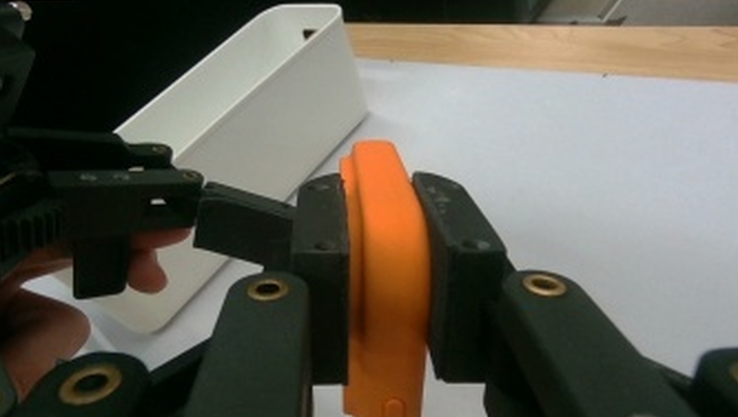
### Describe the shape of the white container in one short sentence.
It is a long, open-topped box with rounded corners.

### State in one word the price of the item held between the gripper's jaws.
Unknown

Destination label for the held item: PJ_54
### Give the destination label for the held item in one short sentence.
The destination label is PJ_54.

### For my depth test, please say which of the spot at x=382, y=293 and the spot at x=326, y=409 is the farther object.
The spot at x=326, y=409

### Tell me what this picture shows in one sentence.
A black gripper holds an orange object above a white surface, with a white open container behind it and a hand with another black mechanism at the left.

